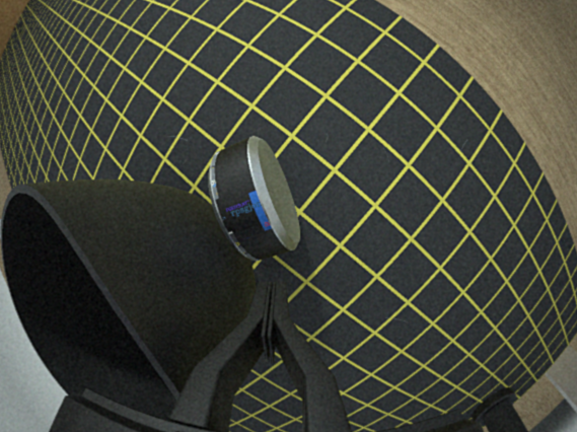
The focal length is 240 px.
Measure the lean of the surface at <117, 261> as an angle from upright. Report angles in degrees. 0
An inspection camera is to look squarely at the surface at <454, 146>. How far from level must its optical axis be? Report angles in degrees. 90
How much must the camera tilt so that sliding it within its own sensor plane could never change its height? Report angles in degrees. 13
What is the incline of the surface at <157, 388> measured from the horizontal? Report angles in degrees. 86
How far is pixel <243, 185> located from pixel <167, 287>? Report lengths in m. 0.066
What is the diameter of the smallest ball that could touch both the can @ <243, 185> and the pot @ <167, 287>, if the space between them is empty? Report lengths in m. 0.014
